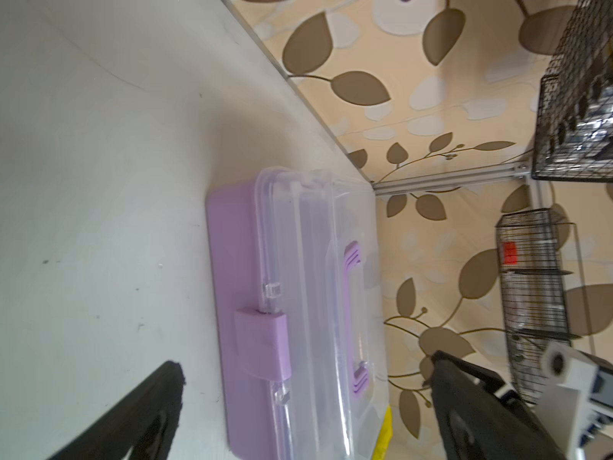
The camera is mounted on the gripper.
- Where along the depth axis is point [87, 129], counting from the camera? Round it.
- 7 in
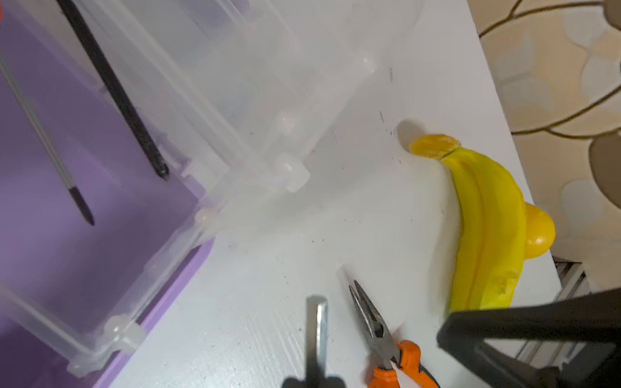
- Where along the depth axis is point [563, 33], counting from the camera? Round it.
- 19 in
